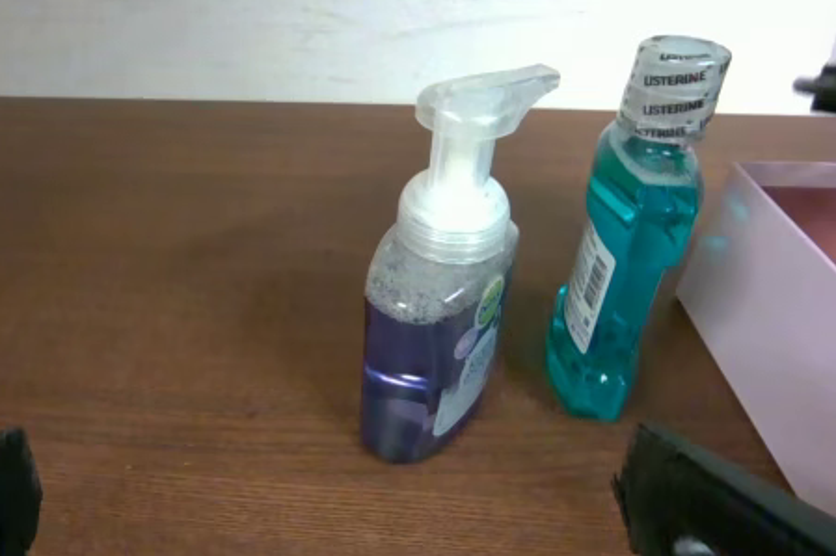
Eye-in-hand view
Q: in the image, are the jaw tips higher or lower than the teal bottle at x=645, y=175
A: Lower.
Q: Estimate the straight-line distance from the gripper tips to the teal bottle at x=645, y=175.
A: 0.193 m.
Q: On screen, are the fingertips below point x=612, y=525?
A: No.
